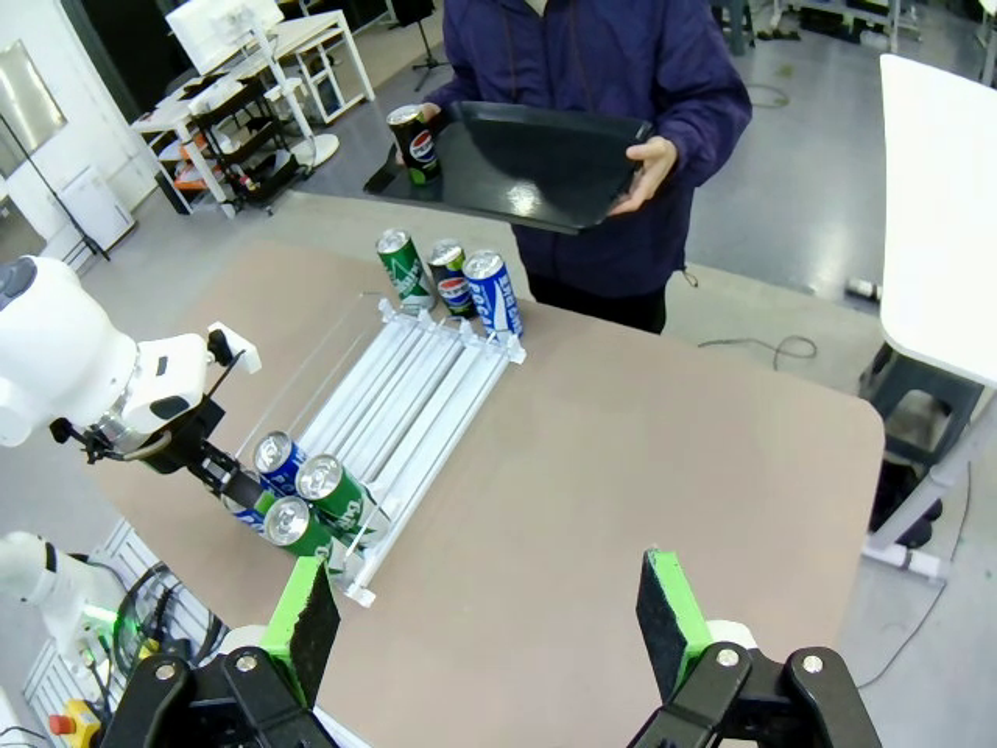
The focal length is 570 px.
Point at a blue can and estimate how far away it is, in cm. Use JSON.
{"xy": [486, 271], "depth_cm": 68.3}
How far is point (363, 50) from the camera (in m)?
4.076
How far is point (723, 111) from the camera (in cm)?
58.7
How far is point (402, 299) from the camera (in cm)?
87.6
